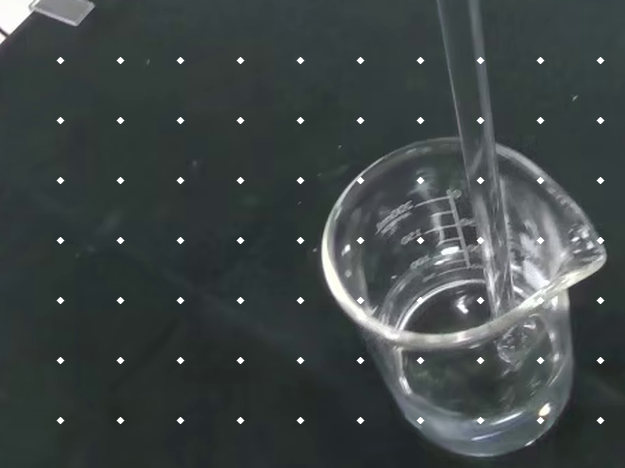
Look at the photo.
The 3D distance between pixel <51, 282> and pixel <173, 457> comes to 11.4cm.
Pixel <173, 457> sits 33.1cm from the camera.
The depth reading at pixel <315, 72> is 42.1cm.
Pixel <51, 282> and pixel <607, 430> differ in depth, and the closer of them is pixel <607, 430>.
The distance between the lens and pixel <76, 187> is 42.3cm.
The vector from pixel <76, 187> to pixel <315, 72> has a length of 13.5cm.
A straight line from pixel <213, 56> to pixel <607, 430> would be 27.0cm long.
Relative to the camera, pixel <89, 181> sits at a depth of 42.2cm.
